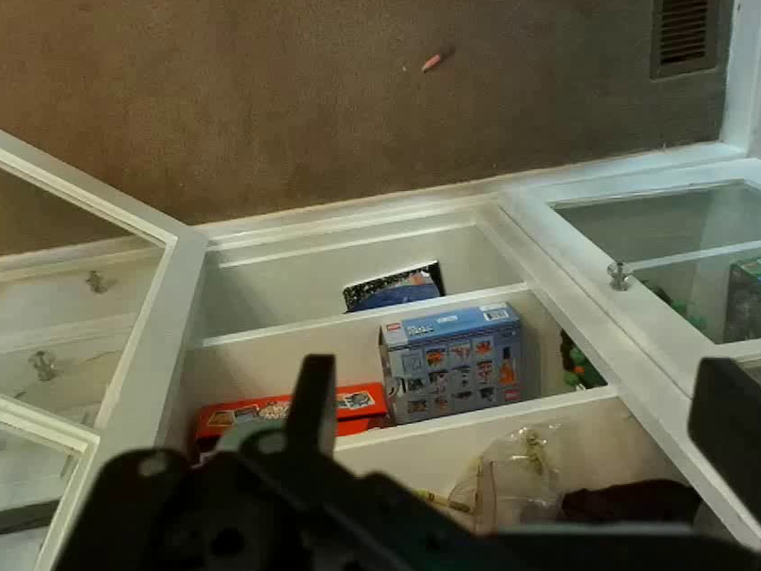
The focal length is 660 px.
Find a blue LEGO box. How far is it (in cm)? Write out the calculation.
Location: (452, 350)
Endpoints: (384, 375), (522, 348)
Span in the image = √((522 − 384)² + (375 − 348)²) = 141 px
Actual span ≈ 19.8 cm
Distance from the camera = focal length × actual span / span in the image = 660 × 19.8 / 141 = 92.7 cm
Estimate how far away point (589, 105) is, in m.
1.26
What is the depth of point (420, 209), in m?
1.21
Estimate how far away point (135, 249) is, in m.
1.13
